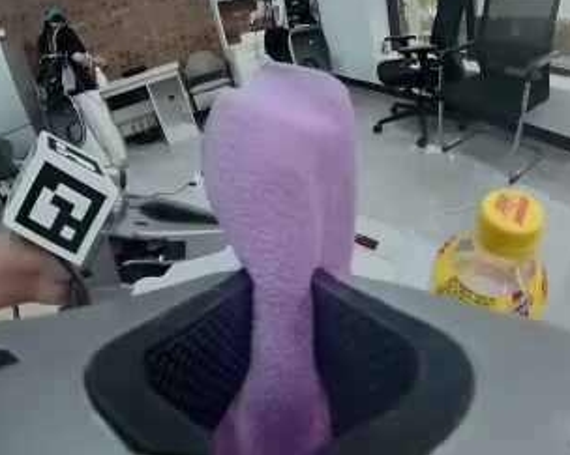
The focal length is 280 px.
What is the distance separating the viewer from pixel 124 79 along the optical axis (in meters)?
2.322

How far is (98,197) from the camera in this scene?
0.181 meters

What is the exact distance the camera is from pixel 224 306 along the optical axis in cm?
9.9

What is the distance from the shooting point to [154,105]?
247.7cm

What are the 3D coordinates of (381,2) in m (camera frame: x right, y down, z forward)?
(0.975, -2.096, 2.051)

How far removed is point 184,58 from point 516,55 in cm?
307.3

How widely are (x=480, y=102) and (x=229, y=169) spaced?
155.7cm

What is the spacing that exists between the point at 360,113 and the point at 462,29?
113.0cm

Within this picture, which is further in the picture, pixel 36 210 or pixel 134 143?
pixel 134 143

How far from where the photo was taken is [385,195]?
149.7cm

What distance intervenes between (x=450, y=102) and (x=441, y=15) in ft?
2.585

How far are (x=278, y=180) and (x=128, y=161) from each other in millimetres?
2971

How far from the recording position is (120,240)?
0.212 metres

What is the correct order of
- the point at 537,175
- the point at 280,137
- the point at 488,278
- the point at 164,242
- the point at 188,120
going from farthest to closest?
the point at 188,120 → the point at 537,175 → the point at 164,242 → the point at 488,278 → the point at 280,137

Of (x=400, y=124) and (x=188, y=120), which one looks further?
(x=188, y=120)

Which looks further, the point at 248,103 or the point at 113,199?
the point at 113,199

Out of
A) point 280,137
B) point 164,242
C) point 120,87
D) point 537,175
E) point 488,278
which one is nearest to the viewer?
point 280,137

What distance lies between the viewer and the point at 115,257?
0.712 ft

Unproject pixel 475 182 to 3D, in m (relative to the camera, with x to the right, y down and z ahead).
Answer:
(1.037, -0.186, 1.376)

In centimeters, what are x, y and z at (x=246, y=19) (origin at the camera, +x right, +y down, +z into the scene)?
(-45.3, -231.6, 258.6)

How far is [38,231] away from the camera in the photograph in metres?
0.168

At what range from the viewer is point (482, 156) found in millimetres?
1498

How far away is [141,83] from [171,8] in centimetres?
97.4
